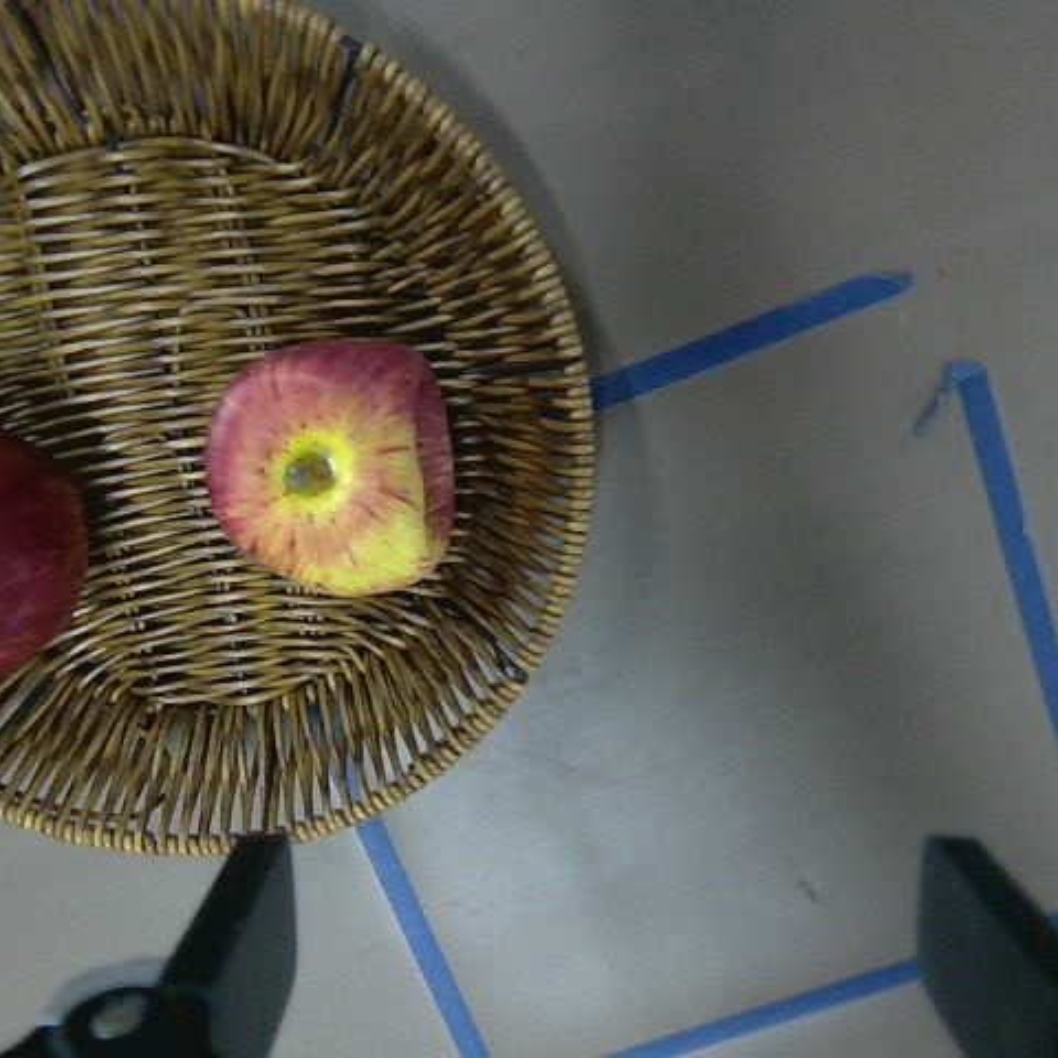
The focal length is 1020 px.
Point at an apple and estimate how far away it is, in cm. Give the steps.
Pixel: (329, 461)
Edges: (315, 340), (344, 596)
Apparent span = √((344 − 315)² + (596 − 340)²) = 258 px
Actual span ≈ 6.8 cm
Depth = focal length × actual span ÷ apparent span = 1020 × 6.8 ÷ 258 = 26.9 cm
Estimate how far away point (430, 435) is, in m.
0.27
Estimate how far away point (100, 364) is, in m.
0.32
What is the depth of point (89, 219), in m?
0.30
